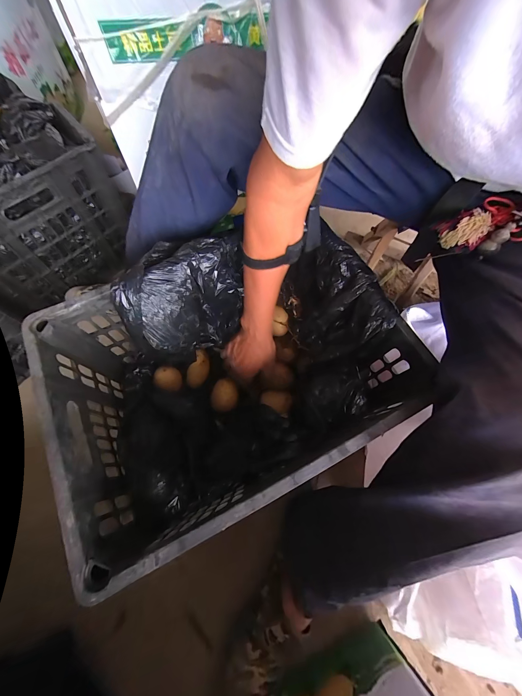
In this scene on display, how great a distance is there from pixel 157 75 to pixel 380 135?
39.8 centimetres

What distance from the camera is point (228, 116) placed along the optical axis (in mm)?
335

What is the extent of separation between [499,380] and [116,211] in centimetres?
78.3

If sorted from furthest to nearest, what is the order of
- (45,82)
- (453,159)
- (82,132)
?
(45,82)
(82,132)
(453,159)

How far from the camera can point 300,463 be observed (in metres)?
0.384

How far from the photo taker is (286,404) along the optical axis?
0.545 metres

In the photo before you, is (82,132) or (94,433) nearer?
(94,433)

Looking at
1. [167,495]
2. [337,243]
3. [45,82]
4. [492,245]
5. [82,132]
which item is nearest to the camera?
[492,245]

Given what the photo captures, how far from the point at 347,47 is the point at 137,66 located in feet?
1.512

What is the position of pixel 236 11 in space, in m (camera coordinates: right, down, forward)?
(-0.039, -0.521, 0.394)

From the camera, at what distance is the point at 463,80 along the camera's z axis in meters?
0.168

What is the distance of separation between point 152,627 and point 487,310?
690mm

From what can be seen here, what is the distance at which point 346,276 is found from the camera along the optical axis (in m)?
0.414

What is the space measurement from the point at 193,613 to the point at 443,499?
0.492m

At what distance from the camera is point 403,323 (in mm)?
364

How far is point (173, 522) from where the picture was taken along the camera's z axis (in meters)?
0.371

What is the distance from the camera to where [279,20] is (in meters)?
0.170

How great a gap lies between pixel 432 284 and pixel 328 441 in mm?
609

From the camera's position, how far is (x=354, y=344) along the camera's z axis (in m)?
0.404

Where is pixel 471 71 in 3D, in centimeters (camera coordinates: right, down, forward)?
(13.6, -17.8, 16.4)

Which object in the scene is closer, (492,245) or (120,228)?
(492,245)

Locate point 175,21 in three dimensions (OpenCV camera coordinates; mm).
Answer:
(-130, -496, 387)
